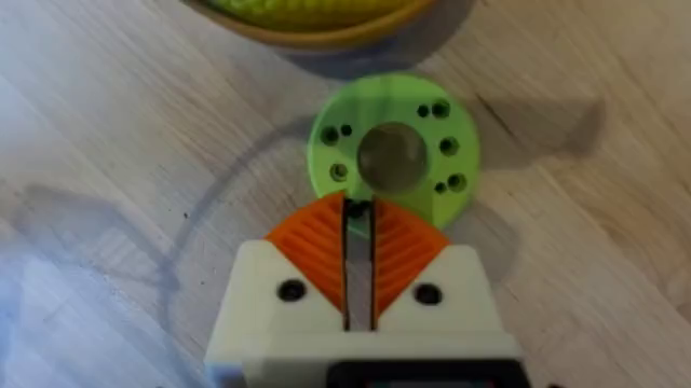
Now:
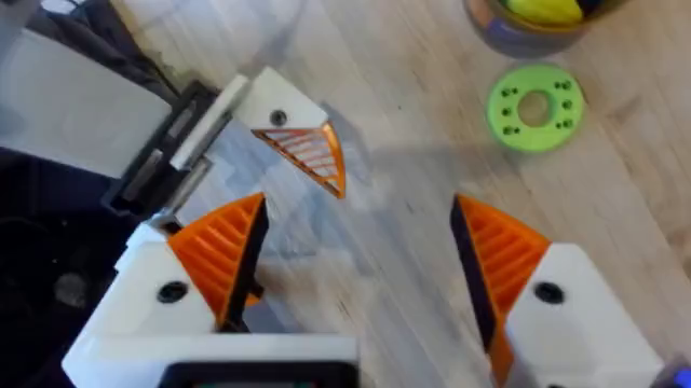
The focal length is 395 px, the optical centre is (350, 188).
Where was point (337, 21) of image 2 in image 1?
[25, 81]
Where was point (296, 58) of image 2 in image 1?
out of view
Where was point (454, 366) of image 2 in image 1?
out of view
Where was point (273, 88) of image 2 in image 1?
out of view
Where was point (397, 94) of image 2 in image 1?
[172, 190]
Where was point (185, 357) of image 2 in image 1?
on the gripper
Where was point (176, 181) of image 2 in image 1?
out of view
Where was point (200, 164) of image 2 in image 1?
out of view
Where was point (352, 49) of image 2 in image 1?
[68, 126]
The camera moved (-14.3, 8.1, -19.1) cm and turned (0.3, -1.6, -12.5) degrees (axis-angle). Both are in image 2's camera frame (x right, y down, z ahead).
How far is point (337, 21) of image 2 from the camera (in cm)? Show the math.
In image 1: (25, 81)
Lens distortion: small
With the camera's turn undone = (25, 81) rotated by (-0.3, 1.6, 12.5) degrees = (73, 20)
Disparity in x = 73 − 337 = -264 px
Pixels from centre = 73 − 350 = -277 px
Depth = (focal length × move right − pixels from centre × move ahead) ÷ disparity = (395 × (-14.3) − (-277) × (-19.1)) ÷ (-264) = (-5648.5 − 5290.7) ÷ (-264) = -10939.2 ÷ (-264) = 41.4 cm
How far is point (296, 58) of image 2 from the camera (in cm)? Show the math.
In image 1: out of view, so can't triangulate
Estimated depth ≈ 42.3 cm
